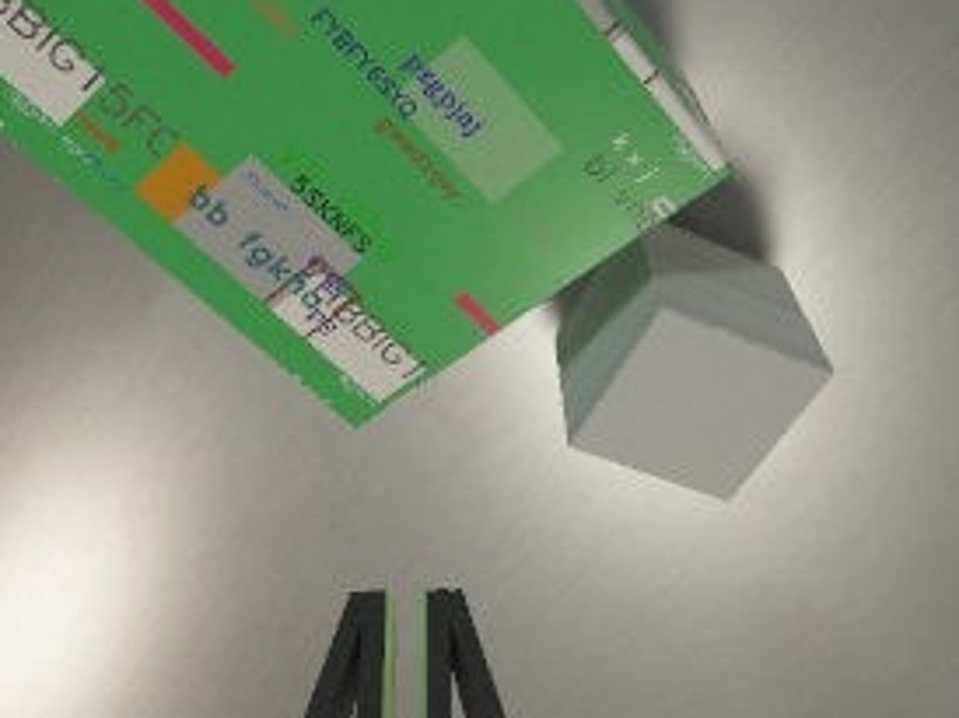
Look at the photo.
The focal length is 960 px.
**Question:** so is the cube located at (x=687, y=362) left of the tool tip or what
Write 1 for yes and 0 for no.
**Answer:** 0

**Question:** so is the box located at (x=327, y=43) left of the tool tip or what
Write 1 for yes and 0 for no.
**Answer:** 1

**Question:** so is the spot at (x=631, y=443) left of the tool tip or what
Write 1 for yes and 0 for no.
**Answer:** 0

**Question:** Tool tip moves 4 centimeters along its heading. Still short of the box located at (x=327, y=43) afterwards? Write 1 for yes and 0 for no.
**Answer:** 1

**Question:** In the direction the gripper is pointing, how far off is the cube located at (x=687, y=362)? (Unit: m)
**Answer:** 0.094 meters

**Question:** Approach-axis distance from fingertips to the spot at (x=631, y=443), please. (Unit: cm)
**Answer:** 9.5 centimeters

